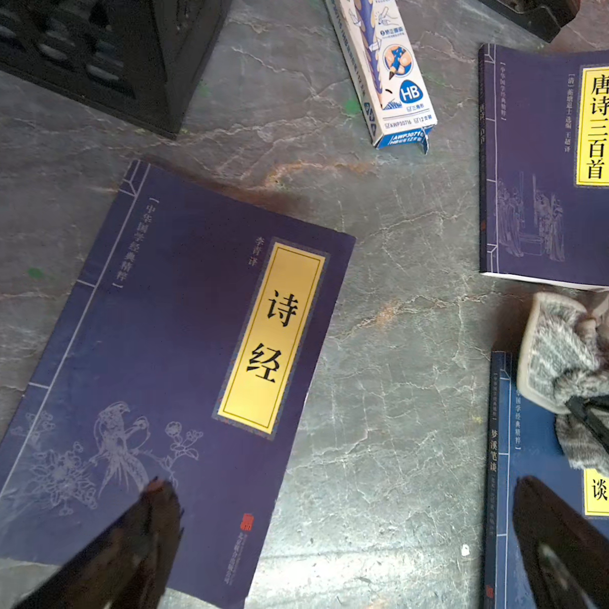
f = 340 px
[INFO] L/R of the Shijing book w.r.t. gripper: left
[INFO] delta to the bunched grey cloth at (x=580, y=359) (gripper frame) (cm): 16.4 right, 5.4 down and 13.5 forward
